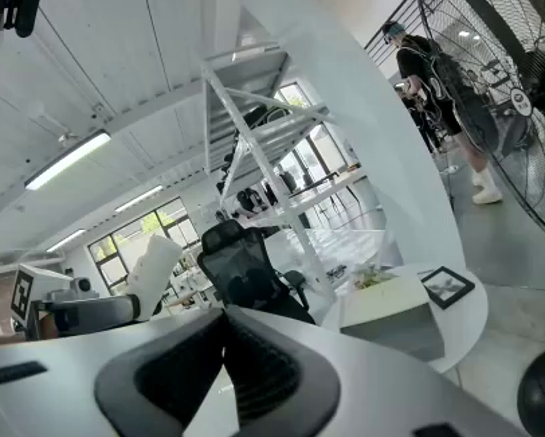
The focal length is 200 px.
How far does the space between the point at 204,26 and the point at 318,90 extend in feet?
5.411

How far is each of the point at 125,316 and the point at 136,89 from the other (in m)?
2.631

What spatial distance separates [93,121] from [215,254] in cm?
222.2

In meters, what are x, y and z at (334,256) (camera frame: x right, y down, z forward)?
(0.407, 0.243, 1.321)

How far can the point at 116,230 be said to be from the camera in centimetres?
385.4

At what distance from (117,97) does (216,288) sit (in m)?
2.313

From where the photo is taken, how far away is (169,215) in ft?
13.999

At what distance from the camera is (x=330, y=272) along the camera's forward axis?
3.635 feet

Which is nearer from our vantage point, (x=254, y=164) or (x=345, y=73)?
(x=345, y=73)

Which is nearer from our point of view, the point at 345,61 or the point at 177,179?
the point at 345,61

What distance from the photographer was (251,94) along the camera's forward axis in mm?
881

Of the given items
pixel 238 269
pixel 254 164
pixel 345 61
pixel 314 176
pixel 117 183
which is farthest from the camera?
pixel 314 176

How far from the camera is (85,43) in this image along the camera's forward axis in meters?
0.853

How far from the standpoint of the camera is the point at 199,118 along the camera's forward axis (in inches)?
121.60

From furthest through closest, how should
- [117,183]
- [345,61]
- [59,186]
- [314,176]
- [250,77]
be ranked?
[314,176] > [117,183] > [59,186] > [250,77] > [345,61]

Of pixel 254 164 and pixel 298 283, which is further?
pixel 254 164

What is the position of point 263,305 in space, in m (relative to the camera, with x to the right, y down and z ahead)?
(-0.050, 0.644, 1.446)

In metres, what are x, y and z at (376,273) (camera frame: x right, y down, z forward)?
(0.381, 0.198, 0.716)

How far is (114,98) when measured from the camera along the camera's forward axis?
162.3cm

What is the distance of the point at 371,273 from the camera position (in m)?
0.724

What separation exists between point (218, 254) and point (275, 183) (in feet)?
2.702

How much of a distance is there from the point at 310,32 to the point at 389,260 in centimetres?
153.5

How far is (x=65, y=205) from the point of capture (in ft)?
8.605
